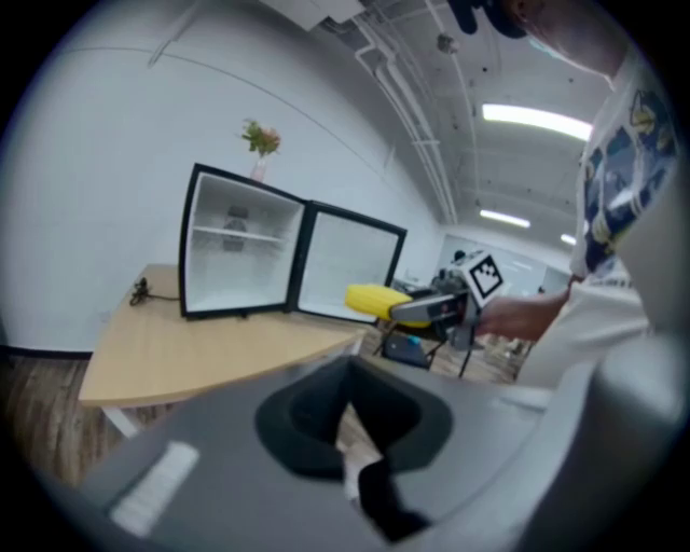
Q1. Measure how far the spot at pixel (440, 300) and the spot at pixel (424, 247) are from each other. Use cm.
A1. 429.1

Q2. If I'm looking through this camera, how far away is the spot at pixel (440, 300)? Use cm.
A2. 21.8

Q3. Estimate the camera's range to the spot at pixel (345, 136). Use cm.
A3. 138.9

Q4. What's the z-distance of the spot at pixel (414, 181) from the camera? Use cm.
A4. 280.9

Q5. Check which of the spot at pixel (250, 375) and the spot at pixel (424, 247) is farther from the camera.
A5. spot at pixel (424, 247)

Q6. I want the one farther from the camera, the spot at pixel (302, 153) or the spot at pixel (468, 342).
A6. spot at pixel (302, 153)

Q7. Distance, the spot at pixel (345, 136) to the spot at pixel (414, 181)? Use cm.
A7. 200.4

